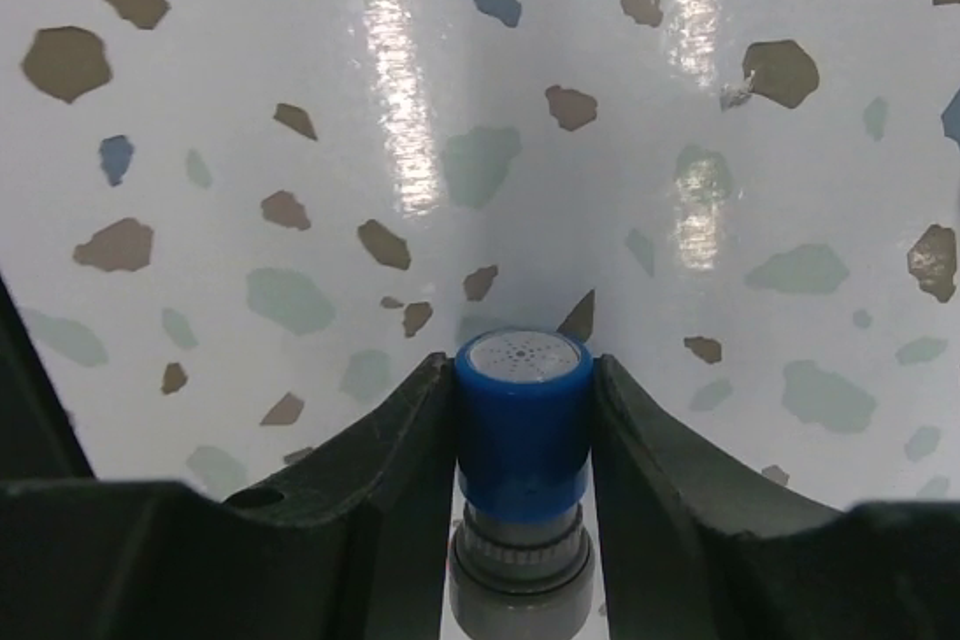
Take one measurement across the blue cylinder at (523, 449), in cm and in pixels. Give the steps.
Actual size ≈ 3.7 cm
Edge pixels: (523, 330), (523, 523)
Size in the image = 523 − 330 = 193 px
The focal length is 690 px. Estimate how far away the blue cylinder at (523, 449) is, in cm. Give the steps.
Depth = focal length × actual size ÷ size in the image = 690 × 3.7 ÷ 193 = 13.2 cm
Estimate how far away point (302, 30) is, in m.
0.137
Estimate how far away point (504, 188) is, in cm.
14.9
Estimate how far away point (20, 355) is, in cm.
17.0
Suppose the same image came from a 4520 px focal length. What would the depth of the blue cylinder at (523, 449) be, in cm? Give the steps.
Depth = focal length × actual size ÷ size in the image = 4520 × 3.7 ÷ 193 = 86.7 cm
